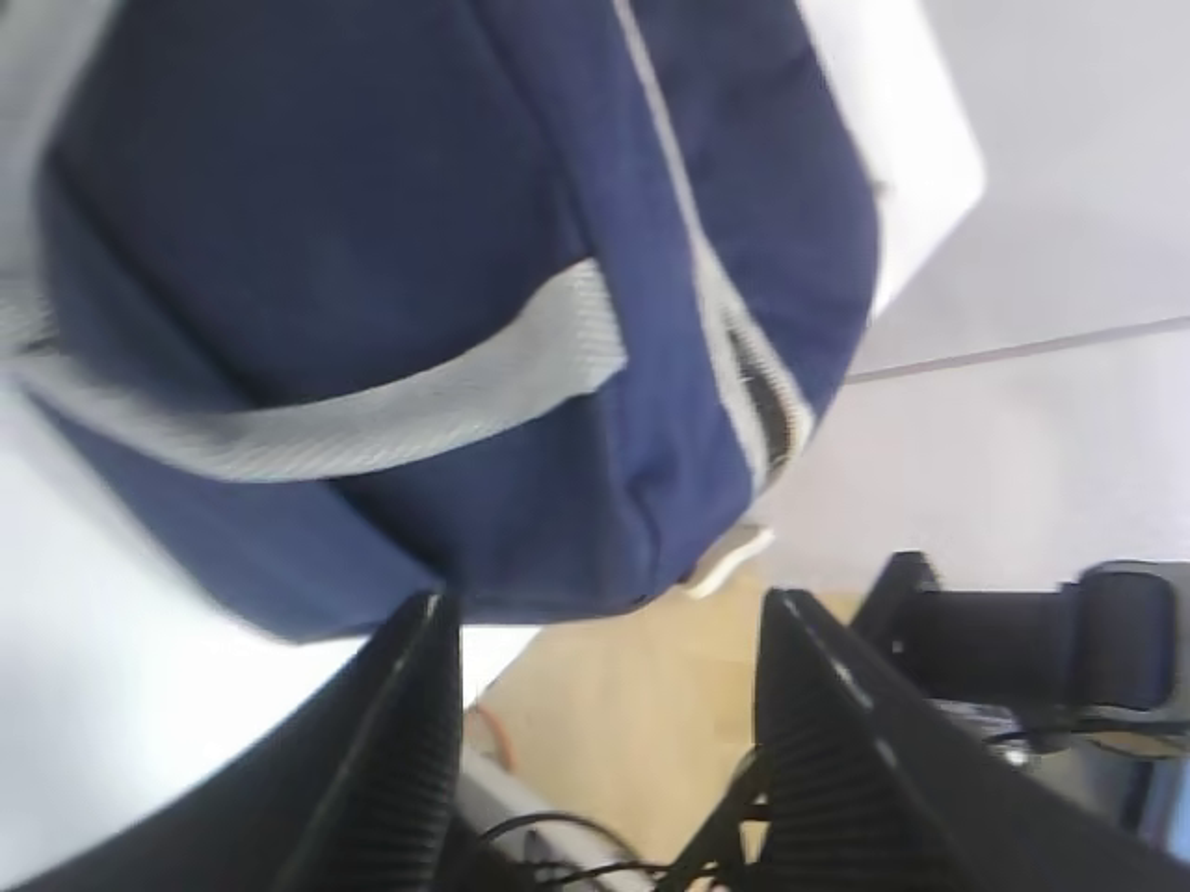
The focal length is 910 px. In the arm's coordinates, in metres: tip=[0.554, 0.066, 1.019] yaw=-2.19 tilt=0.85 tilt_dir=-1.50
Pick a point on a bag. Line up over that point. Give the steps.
Bag: pixel (476, 296)
Where the gripper would land: (127, 580)
Offset right in the picture ≈ 0.010 m
Offset up in the picture ≈ 0.060 m
Picture right, in the arm's axes = (cos(yaw), sin(yaw)) = (cos(-2.19), sin(-2.19)) = (-0.580, -0.814)
Picture up, in the arm's axes = (-sin(yaw), cos(yaw)) = (0.814, -0.580)
Move = offset right × picture right + offset up × picture up = 0.010 × (-0.580, -0.814) + 0.060 × (0.814, -0.580) = (0.043, -0.043) m
Target = tip + move = (0.554, 0.066) + (0.043, -0.043) = (0.597, 0.023) m
Distance to move = √(0.043² + (-0.043)²) = 0.061 m
Already lined up (within 0.02 m)? 0.061 ≥ 0.02, so no
